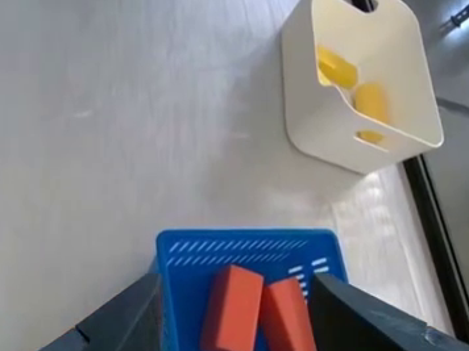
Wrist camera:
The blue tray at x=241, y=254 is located 21.5 cm from the end effector's fingertips.
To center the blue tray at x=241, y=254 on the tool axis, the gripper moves 1.6 cm to the right and 8.1 cm down.
